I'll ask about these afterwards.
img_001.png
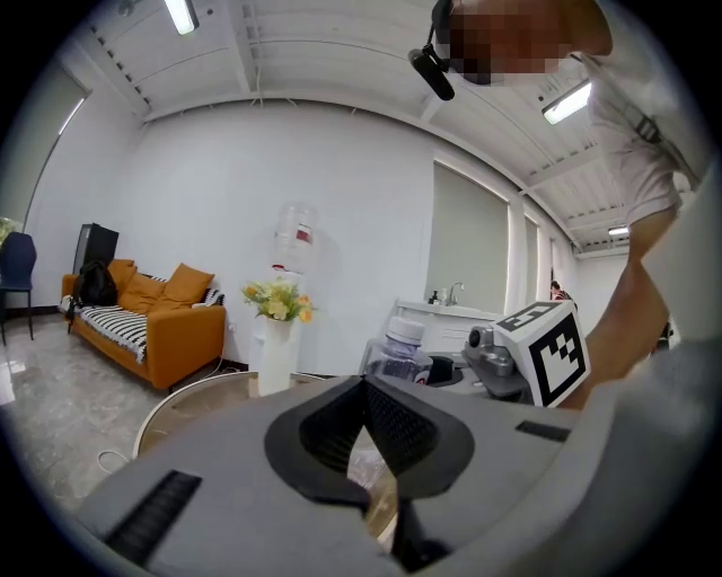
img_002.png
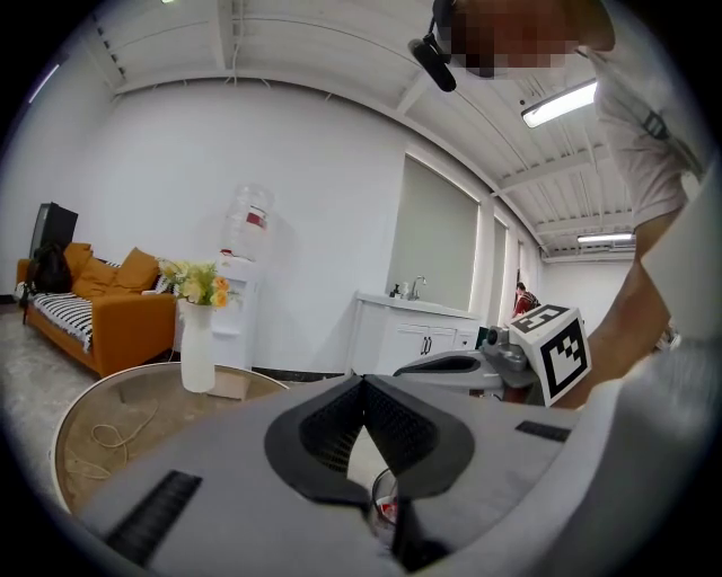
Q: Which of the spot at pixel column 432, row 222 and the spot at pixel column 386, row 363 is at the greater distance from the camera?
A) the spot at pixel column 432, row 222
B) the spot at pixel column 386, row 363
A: A)
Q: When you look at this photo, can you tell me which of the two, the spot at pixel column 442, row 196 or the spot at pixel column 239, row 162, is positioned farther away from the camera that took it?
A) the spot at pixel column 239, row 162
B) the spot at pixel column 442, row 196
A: B)
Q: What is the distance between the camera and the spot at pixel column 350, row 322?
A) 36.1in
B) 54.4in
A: B)
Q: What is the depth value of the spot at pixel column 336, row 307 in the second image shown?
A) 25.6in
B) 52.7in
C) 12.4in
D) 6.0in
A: B)
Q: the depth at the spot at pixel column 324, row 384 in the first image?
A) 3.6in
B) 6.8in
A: A)
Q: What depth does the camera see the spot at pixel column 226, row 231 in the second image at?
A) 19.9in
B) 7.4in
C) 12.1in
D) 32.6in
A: D)
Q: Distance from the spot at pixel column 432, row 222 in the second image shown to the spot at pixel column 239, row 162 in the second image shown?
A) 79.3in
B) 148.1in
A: A)
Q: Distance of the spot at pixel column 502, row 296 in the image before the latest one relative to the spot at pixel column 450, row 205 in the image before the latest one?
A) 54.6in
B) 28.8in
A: A)
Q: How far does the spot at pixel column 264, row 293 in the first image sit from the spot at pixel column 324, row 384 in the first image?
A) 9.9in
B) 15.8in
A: B)
